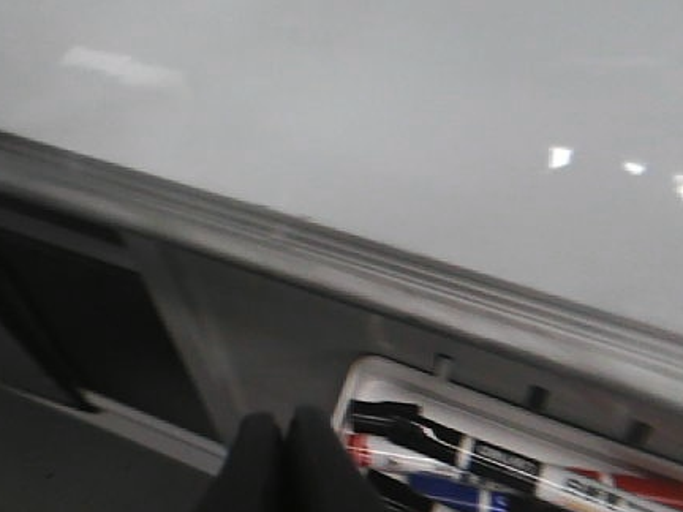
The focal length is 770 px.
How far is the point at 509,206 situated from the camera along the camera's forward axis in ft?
0.68

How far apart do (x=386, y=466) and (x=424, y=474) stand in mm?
17

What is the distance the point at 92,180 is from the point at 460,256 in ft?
0.40

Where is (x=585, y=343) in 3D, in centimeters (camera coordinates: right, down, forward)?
(6.2, 2.3, 20.4)

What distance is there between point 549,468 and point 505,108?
179 millimetres

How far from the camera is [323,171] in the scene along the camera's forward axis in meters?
0.22

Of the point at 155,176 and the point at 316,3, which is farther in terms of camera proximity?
the point at 155,176

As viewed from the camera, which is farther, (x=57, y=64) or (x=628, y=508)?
(x=628, y=508)

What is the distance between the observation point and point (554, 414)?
34.1 centimetres

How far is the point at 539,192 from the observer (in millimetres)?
205

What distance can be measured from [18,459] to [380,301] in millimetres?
1061

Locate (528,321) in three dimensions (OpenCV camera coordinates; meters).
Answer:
(0.049, 0.017, 0.208)

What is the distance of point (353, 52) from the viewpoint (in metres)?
0.21

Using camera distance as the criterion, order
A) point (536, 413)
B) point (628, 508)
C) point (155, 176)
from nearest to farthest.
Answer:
point (155, 176) < point (628, 508) < point (536, 413)

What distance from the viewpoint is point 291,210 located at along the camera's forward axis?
22.8 centimetres

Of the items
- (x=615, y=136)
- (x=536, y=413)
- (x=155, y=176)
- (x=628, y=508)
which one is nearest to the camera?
(x=615, y=136)

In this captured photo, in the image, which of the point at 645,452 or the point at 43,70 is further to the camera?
the point at 645,452

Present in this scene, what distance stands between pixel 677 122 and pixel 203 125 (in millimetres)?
129

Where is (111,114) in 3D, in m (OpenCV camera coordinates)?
(-0.073, -0.045, 0.243)

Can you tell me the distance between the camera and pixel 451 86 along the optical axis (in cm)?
20.8

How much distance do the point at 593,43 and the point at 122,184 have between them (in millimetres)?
144

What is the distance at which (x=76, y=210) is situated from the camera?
250 millimetres

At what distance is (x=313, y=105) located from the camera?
0.725 feet
